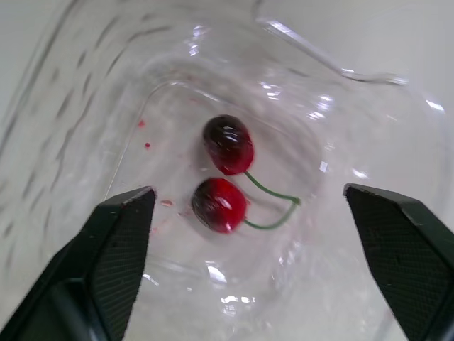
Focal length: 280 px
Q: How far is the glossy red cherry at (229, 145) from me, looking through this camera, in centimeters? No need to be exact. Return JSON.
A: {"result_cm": 14}
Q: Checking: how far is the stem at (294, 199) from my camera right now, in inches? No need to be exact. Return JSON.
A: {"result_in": 7}
